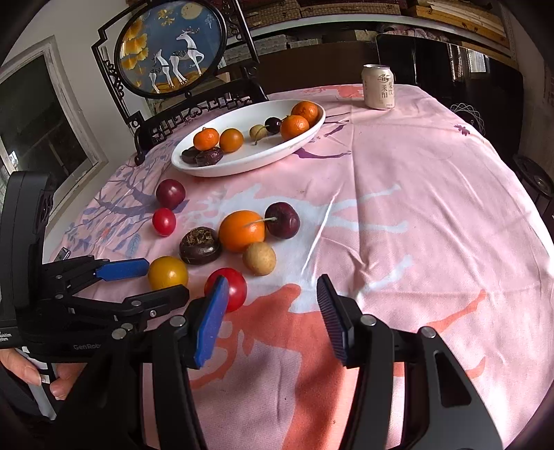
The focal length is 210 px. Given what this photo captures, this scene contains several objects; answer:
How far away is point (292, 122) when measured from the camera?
0.261 m

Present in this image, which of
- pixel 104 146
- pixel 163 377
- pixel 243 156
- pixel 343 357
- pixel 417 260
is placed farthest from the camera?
pixel 104 146

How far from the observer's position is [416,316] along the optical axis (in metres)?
0.105

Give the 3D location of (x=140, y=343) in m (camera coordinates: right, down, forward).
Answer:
(-0.055, 0.048, 0.065)

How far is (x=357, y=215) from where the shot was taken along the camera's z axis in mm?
177

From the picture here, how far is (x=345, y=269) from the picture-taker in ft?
0.482

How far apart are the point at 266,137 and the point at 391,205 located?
227 mm

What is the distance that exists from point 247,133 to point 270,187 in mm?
183

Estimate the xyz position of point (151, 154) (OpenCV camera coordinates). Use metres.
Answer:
(-0.339, -0.199, 0.495)

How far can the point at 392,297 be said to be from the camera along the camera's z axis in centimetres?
11.9

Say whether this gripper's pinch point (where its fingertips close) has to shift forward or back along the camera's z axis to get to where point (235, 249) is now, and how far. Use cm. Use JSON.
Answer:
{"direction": "forward", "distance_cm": 4.2}

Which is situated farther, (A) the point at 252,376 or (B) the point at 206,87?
(B) the point at 206,87

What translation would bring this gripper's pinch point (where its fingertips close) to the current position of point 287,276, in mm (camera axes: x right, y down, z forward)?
(9, 1, 27)

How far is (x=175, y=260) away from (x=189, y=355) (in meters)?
0.118

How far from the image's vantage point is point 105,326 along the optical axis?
2.99 inches

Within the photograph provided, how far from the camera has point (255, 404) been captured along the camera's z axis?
0.096m

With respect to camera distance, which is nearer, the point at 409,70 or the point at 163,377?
the point at 163,377

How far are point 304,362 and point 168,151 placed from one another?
19.47 inches

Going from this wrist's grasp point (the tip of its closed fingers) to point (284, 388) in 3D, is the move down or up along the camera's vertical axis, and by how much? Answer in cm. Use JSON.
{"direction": "down", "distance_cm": 6.2}

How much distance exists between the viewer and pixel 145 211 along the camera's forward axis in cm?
28.0

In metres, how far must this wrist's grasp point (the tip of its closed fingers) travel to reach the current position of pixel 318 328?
0.040

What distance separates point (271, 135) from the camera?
1.057 ft

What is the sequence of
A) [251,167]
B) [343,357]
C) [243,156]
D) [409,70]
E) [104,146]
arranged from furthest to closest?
1. [104,146]
2. [409,70]
3. [243,156]
4. [251,167]
5. [343,357]

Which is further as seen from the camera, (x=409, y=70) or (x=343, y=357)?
(x=409, y=70)

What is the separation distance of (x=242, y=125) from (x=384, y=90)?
290 mm

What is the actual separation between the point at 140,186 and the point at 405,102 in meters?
0.584

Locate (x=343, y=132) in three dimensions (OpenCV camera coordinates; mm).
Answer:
(103, -139, 283)
